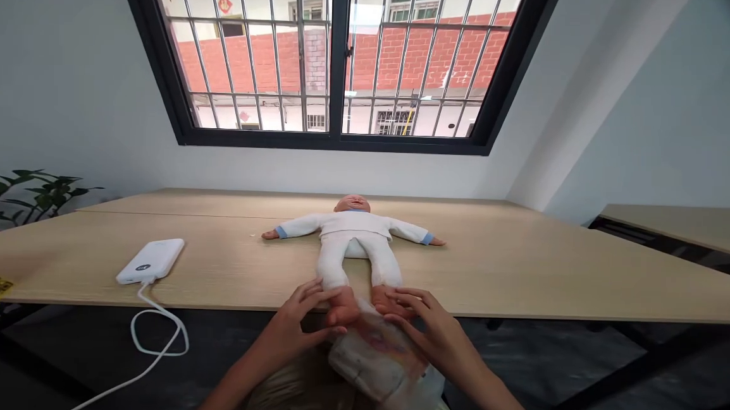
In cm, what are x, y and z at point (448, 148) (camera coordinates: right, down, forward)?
(38.6, -35.4, 102.8)

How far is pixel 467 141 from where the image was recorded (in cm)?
102.8

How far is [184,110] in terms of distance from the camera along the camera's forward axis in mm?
788

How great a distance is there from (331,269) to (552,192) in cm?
109.0

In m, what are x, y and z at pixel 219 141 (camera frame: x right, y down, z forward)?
(-0.663, -0.379, 0.842)

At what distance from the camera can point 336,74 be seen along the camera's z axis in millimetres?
798

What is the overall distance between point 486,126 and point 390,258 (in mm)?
957

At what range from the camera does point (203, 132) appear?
0.818 meters

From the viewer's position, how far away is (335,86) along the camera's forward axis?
809mm

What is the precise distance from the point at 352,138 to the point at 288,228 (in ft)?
2.245

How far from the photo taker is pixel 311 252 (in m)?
0.490

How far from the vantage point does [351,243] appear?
17.21 inches

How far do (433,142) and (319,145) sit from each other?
546mm

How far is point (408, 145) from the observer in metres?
1.010

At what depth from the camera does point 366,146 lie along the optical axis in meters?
0.959

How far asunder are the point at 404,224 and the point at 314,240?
0.849ft

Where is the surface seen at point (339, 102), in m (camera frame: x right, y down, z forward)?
(-0.115, -0.569, 0.854)

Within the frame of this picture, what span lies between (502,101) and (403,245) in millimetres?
920
